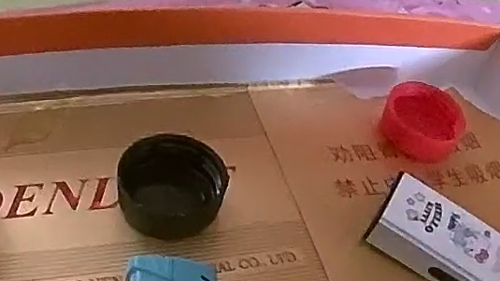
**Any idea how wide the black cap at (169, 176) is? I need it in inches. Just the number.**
1.2

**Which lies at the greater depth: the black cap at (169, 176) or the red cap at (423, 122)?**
red cap

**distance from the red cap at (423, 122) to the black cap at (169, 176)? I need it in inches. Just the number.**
3.9

